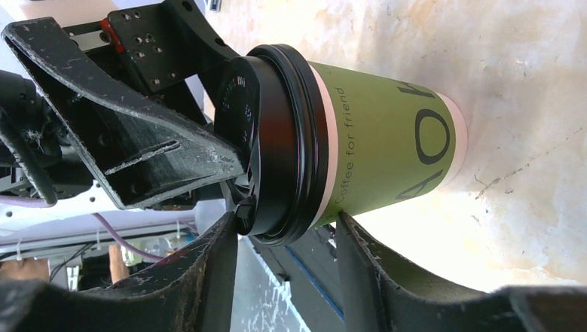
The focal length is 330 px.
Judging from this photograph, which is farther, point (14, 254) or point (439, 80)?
point (14, 254)

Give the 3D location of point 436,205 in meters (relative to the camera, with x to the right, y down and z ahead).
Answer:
(0.087, 0.024, 0.195)

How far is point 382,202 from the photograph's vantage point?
0.16 meters

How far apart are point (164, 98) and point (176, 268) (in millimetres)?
162

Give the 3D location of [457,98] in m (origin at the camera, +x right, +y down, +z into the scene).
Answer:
(0.091, -0.037, 0.179)

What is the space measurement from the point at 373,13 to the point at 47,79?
0.20m

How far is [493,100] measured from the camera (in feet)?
0.53

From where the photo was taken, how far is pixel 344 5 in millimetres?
261

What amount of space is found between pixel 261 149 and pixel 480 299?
90mm

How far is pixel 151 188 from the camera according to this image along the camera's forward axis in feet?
0.59

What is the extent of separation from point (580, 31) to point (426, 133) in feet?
0.23

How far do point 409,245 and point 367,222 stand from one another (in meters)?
0.04

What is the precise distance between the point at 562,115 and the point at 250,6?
39.2 cm

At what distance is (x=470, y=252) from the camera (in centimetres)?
17.7

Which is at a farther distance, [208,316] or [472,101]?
[472,101]

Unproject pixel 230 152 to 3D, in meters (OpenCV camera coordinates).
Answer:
(-0.028, -0.006, 0.145)

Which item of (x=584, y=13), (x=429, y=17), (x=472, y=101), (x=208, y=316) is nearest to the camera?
(x=208, y=316)

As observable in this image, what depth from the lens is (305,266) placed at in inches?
13.35

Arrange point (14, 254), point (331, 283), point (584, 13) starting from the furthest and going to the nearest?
point (14, 254) → point (331, 283) → point (584, 13)

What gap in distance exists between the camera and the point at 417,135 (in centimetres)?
15.2

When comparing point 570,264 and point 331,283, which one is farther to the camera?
point 331,283

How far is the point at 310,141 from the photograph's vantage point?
12.2 centimetres

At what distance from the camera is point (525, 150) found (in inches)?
5.89
